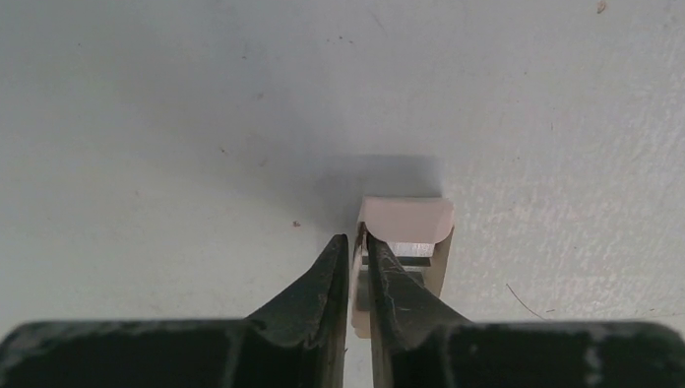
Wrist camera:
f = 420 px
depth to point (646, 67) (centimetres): 12.1
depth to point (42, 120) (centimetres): 12.9
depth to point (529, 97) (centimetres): 12.6
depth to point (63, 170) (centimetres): 13.9
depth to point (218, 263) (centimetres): 16.4
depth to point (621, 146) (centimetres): 13.7
